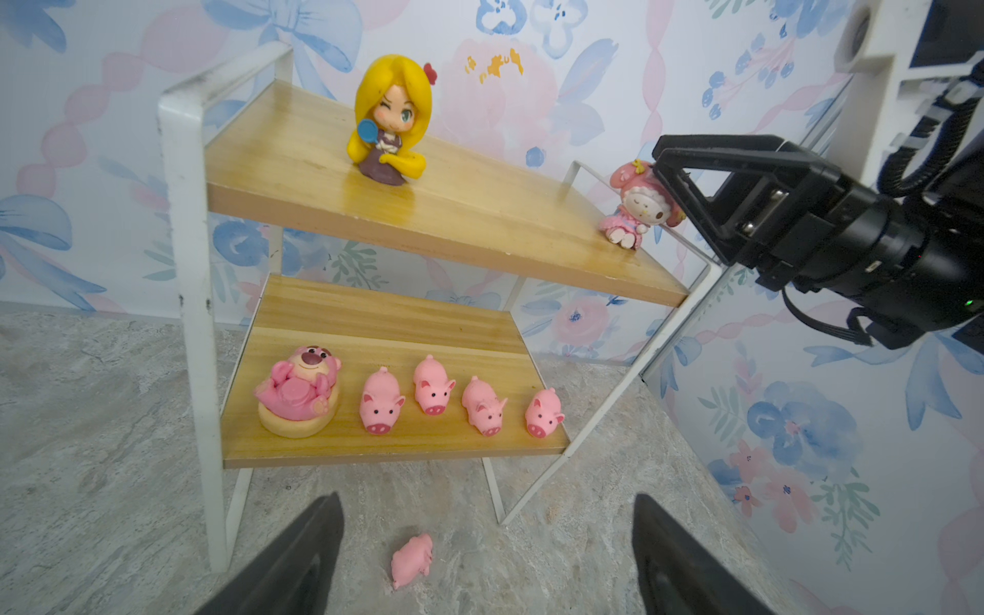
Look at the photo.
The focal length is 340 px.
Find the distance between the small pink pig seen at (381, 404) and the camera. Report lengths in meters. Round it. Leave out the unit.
0.26
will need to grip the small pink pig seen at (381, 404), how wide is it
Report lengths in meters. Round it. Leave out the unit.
0.03
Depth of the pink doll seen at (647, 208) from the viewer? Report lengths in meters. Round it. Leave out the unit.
0.25
